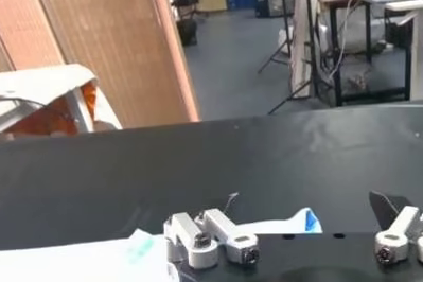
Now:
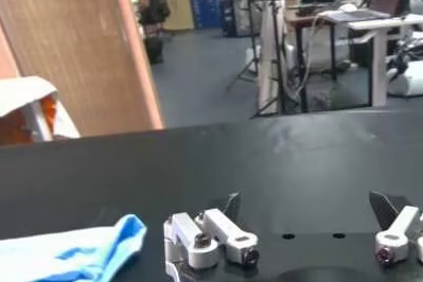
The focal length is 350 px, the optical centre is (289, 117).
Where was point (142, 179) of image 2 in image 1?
[176, 178]
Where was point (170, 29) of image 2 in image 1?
[203, 10]
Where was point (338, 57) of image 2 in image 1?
[374, 38]
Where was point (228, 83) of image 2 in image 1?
[261, 65]
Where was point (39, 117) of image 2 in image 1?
[81, 103]
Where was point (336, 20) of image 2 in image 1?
[373, 0]
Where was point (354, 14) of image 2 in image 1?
out of view
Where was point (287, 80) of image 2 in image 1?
[321, 62]
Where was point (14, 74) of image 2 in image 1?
[58, 60]
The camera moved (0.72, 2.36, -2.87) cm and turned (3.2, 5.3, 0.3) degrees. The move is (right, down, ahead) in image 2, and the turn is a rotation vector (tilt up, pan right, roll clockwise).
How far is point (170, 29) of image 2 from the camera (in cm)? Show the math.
Same point in image 1: (203, 10)
Lens distortion: small
Without the rotation = (203, 10) rotated by (-3.2, -5.3, -0.3) degrees = (169, 29)
Parallax in x = 169 - 170 = -1 px, too small to triangulate
Depth: about 615.2 cm
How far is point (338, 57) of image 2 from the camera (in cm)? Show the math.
Same point in image 1: (374, 38)
Lens distortion: small
Without the rotation = (374, 38) rotated by (-3.2, -5.3, -0.3) degrees = (339, 59)
Parallax in y = 59 - 57 = 2 px, too small to triangulate
Depth: about 391.8 cm
